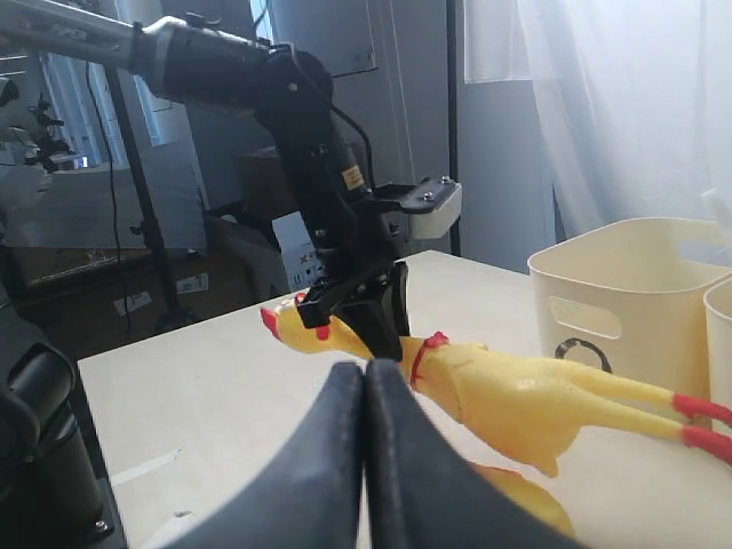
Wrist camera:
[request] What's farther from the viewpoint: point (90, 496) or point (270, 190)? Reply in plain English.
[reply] Point (270, 190).
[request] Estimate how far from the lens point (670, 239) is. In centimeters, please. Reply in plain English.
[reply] Roughly 69.6cm.
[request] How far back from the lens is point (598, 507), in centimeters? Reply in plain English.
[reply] 44.9cm from the camera.
